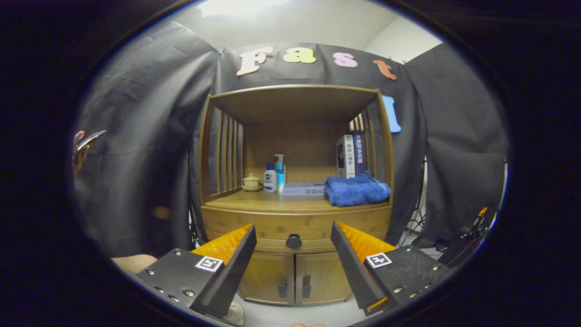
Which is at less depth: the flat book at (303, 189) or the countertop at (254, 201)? The countertop.
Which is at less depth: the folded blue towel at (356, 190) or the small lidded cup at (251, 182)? The folded blue towel.
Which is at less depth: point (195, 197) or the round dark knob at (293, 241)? The round dark knob at (293, 241).
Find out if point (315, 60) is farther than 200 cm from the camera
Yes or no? No.
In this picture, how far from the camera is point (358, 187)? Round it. 36 cm.
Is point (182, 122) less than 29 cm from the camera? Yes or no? No.
